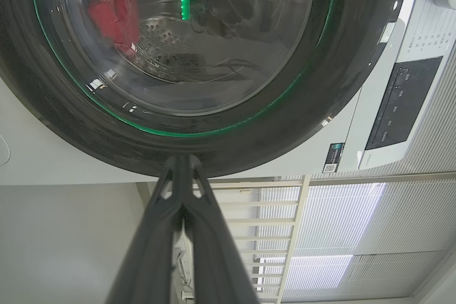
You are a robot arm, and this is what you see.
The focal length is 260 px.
* **the control panel at 400,102 len:** 13.1 cm
